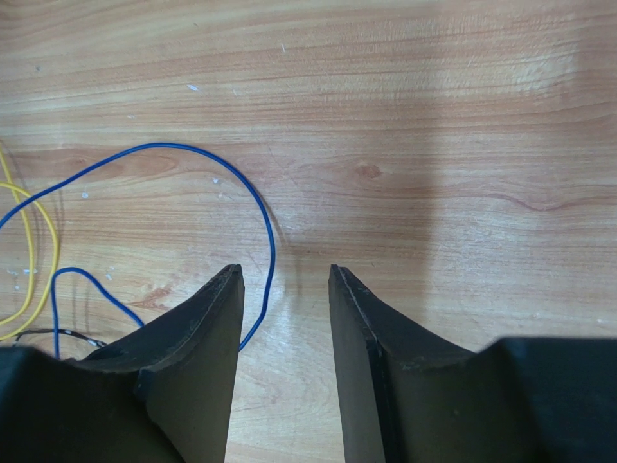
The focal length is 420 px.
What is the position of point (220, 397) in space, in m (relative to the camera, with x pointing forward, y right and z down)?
(0.102, -0.022, 0.041)

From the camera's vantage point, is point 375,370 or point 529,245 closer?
point 375,370

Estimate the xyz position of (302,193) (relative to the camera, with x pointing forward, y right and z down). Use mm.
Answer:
(166, -3, -15)

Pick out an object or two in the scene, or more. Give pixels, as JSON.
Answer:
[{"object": "blue wire", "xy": [169, 146]}]

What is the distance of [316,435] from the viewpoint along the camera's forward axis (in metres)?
0.176

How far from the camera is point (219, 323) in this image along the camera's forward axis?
9.9 centimetres

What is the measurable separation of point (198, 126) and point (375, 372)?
13.8 centimetres

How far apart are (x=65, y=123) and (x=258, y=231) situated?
109mm

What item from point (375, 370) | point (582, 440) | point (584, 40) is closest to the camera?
point (582, 440)

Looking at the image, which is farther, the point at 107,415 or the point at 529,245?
the point at 529,245

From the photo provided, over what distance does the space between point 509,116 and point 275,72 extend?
8.8cm

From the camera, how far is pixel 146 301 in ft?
0.622

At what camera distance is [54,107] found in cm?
19.0

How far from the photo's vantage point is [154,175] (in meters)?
0.181

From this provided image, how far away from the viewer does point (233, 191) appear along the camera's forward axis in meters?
0.173

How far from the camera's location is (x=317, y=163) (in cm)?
16.4

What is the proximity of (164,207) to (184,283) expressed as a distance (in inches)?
1.38

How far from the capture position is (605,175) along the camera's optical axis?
0.464 feet
